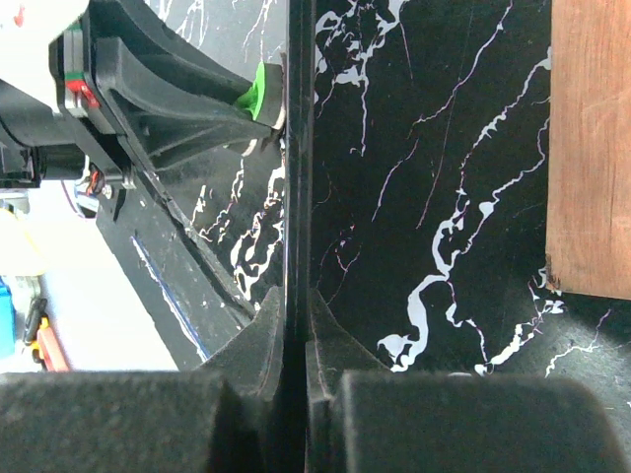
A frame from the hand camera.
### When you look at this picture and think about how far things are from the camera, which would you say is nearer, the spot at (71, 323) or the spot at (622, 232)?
The spot at (622, 232) is closer to the camera.

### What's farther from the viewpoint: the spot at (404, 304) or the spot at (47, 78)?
Probably the spot at (404, 304).

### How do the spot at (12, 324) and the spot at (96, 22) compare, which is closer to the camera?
The spot at (96, 22), by the look of it.

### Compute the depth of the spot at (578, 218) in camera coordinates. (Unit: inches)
About 6.8 in.

